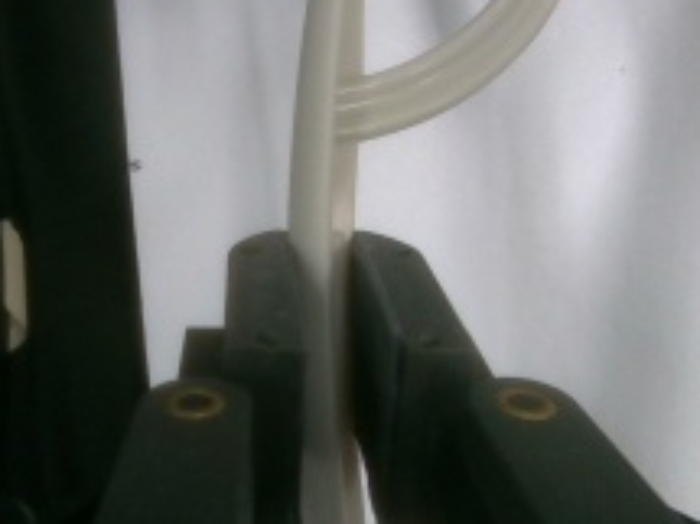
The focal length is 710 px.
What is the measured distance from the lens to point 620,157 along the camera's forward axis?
18.1cm

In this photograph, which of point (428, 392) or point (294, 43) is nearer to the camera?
point (428, 392)

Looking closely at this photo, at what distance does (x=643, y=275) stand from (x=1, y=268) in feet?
0.726

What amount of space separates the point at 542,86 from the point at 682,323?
0.065 metres

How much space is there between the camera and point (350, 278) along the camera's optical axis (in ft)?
0.299

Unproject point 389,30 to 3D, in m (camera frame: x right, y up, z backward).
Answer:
(0.010, 0.062, -0.191)

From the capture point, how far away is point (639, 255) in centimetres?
17.6

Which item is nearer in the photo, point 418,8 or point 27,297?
point 418,8

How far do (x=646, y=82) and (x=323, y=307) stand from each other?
0.131 metres

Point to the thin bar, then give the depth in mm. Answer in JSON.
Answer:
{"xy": [330, 340], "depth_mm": 88}

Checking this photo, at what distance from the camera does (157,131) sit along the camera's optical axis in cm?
18.9

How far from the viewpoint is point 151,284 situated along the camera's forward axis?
18.1cm

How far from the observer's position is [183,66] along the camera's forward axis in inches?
7.57

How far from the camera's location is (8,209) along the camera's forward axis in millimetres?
265

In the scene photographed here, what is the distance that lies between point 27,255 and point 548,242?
0.194 meters

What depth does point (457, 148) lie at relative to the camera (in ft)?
0.602

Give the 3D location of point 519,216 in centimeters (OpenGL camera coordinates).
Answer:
(4.0, 1.1, -17.9)

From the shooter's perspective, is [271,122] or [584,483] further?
[271,122]
